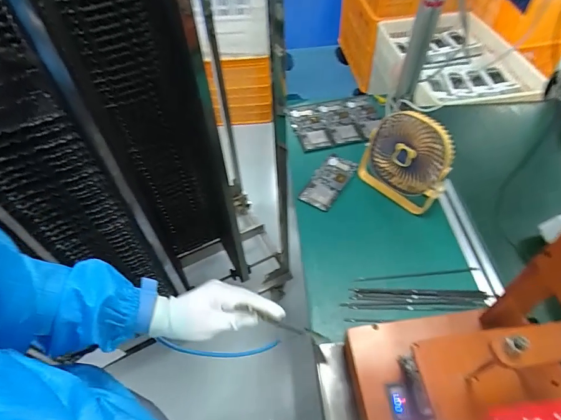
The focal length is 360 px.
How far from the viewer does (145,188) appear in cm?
96.9

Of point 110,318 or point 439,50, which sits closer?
point 110,318

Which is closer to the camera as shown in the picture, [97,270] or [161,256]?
[97,270]

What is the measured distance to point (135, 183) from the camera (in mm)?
939

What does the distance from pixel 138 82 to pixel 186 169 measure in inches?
11.30

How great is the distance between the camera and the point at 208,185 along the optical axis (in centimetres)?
108.0

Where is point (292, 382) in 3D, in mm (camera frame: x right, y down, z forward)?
(37, 544, 1129)

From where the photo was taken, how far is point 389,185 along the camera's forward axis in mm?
746

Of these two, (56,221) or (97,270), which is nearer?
(97,270)

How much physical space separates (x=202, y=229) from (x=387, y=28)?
4.186ft

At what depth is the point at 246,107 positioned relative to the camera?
73.79 inches

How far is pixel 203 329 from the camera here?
0.458 metres

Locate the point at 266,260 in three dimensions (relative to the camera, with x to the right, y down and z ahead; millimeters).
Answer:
(-54, 191, 1347)

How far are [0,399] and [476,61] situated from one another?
2003mm

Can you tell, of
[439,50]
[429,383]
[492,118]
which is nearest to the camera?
[429,383]

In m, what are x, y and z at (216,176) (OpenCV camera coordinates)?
(-0.188, -0.100, 1.055)

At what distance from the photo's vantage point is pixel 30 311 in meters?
0.367

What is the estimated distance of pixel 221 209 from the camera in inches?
46.09

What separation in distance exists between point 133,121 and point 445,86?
4.288ft

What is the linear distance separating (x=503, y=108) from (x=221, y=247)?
1063 mm

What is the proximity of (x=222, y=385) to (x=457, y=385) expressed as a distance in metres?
0.918

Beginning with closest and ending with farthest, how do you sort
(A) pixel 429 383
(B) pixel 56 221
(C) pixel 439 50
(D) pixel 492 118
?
1. (A) pixel 429 383
2. (B) pixel 56 221
3. (D) pixel 492 118
4. (C) pixel 439 50

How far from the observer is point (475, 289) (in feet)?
2.016
